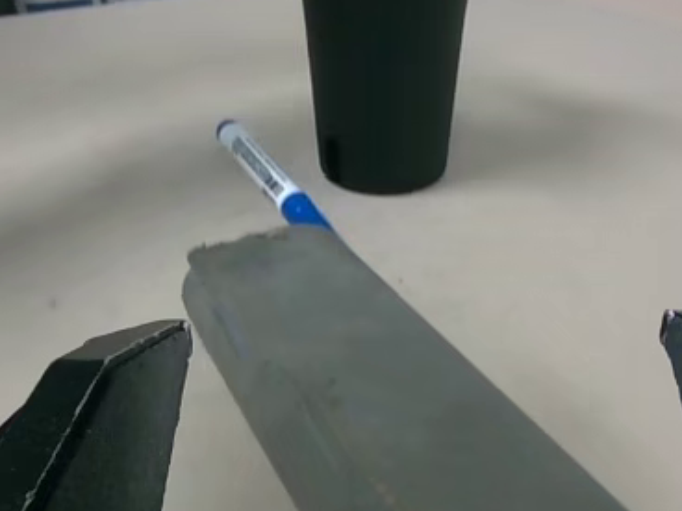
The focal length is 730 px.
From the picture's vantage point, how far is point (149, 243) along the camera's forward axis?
0.890 ft

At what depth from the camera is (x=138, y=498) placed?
0.273 ft

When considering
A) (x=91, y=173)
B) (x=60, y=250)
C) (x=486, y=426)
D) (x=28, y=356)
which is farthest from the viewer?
(x=91, y=173)

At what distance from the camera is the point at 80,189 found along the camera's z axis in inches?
12.19

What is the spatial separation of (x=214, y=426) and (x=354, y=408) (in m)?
0.05

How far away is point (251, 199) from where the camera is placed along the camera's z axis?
11.94 inches

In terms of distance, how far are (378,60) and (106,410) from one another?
0.22 meters

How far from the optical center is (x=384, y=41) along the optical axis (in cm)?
27.2

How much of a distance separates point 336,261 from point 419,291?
0.05 meters

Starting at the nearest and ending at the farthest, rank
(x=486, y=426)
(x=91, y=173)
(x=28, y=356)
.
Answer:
1. (x=486, y=426)
2. (x=28, y=356)
3. (x=91, y=173)

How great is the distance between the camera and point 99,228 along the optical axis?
0.922 ft

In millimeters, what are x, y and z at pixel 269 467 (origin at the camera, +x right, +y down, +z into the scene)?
(-17, 52, 177)

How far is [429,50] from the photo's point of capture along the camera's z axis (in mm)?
279

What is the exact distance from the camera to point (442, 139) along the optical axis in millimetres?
309

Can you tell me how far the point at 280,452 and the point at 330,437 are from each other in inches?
1.02

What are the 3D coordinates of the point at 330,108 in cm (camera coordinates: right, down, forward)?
(-0.4, -5.9, 29.5)

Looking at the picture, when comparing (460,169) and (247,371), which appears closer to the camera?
(247,371)

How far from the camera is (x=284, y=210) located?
286 mm

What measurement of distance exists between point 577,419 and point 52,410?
15.4cm

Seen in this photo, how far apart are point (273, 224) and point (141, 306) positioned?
6.7 cm

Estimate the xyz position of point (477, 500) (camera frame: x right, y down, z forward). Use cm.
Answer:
(2.5, 4.6, 13.5)

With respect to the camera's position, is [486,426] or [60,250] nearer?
[486,426]
